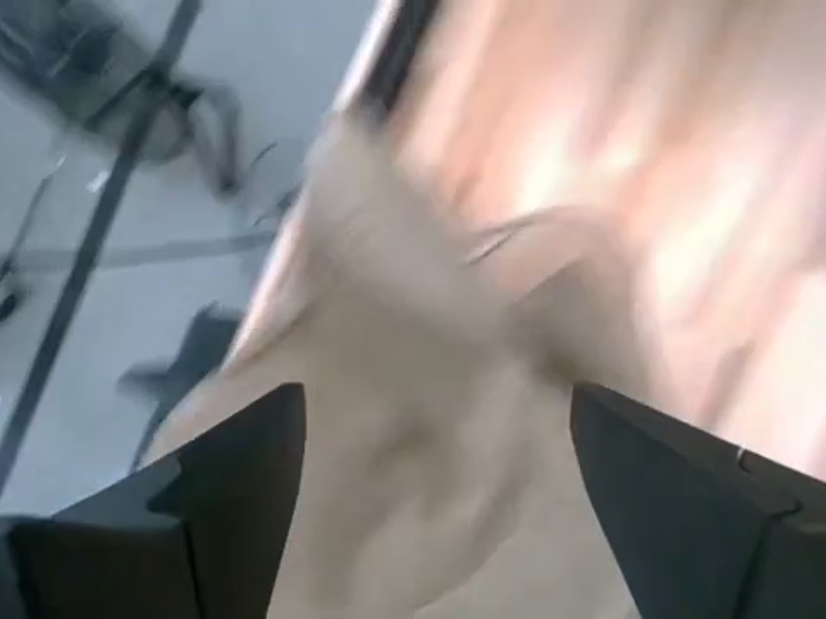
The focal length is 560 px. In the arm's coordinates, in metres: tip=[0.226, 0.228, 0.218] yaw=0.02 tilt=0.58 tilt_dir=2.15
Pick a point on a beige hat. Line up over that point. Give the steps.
Beige hat: pixel (437, 429)
Where the gripper would land: (541, 399)
Error right in the image ≈ -0.060 m
Error up in the image ≈ -0.017 m
Image right, in the arm's axes = (cos(yaw), sin(yaw)) = (cos(0.02), sin(0.02)) = (1.000, 0.020)
Image up, in the arm's axes = (-sin(yaw), cos(yaw)) = (-0.020, 1.000)
Move = error right × image right + error up × image up = -0.060 × (1.000, 0.020) + (-0.017) × (-0.020, 1.000) = (-0.060, -0.018) m
Goal = tip + move = (0.226, 0.228) + (-0.060, -0.018) = (0.166, 0.210) m
Length of the move = √((-0.060)² + (-0.018)²) = 0.063 m
Lined up before moving (within 0.02 m)? 0.063 ≥ 0.02, so no
